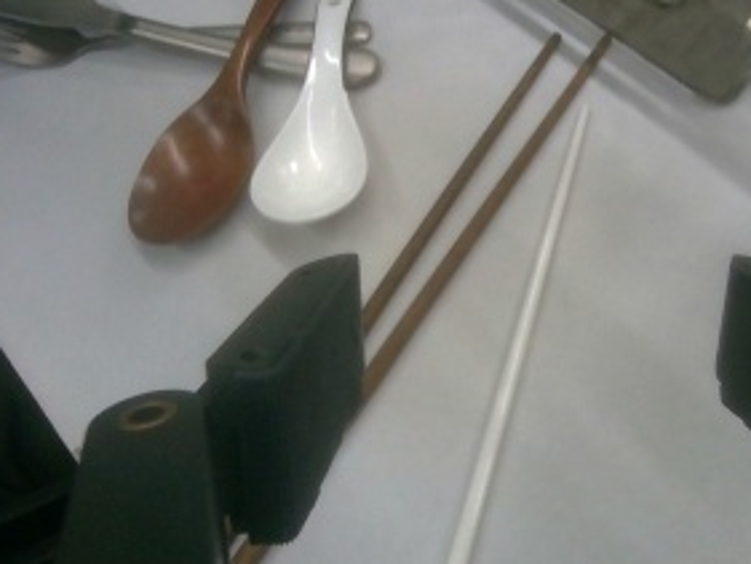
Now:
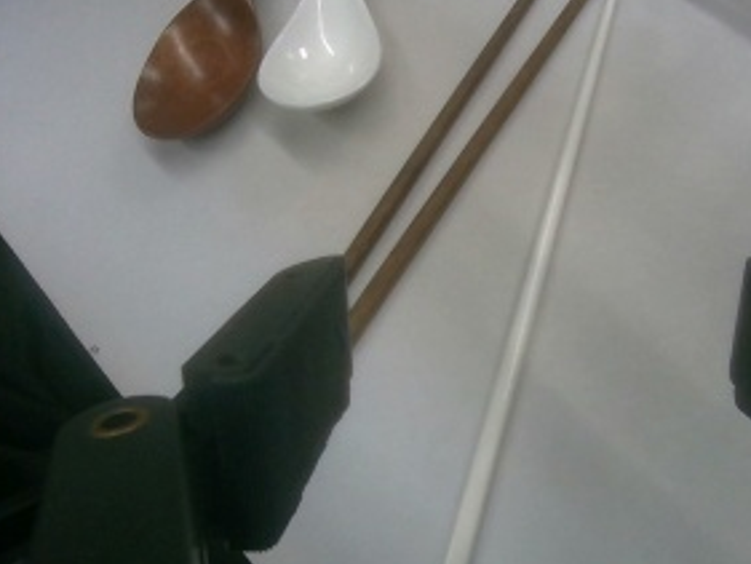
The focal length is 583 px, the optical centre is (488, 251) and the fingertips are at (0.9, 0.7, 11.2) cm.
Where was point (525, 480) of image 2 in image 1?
out of view
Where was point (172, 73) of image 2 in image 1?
[166, 178]
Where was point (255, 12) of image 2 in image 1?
[249, 119]
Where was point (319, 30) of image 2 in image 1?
[309, 143]
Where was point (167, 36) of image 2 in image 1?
[163, 142]
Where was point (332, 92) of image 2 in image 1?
[320, 206]
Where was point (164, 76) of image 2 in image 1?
[159, 182]
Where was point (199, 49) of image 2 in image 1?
[193, 154]
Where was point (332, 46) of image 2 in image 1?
[321, 160]
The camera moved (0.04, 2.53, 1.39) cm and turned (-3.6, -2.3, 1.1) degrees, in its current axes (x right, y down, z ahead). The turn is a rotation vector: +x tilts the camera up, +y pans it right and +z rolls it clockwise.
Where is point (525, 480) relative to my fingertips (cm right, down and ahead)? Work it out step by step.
Match in image 1: out of view, so can't triangulate
Depth by eye ≈ 16.7 cm
Right of the camera = (x − centre x) × depth / focal length = (525 − 488) × 16.7 / 583 = 1.1 cm
Down from the camera = (y − centre y) × depth / focal length = (480 − 251) × 16.7 / 583 = 6.6 cm
From the fingertips = (right, down, depth) − fingertips = (1.1, 6.6, 16.7) − (0.9, 0.7, 11.2) = (0.2, 5.9, 5.5) cm
Would closing now pinch that exact spot? no
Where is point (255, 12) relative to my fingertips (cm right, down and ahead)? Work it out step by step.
Match in image 1: (249, 119)
Lens distortion: small
Corrected for the turn = (249, 119) rotated by (3.6, 2.3, -1.1) degrees = (270, 87)
Disparity in y = 87 − 12 = 75 px
Pixels from centre = 87 − 251 = -164 px
Depth = (focal length × move down − pixels from centre × move ahead) / disparity = (583 × 2.53 − (-164) × 1.39) / 75 = (1474.99 − (-227.96)) / 75 = 1702.95 / 75 = 22.7 cm
Right of the camera ≈ -9.2 cm
Down from the camera ≈ -9.4 cm
From the fingertips = (right, down, depth) − fingertips = (-9.2, -9.4, 22.7) − (0.9, 0.7, 11.2) = (-10.1, -10.1, 11.5) cm
Would closing now pinch that exact spot? no
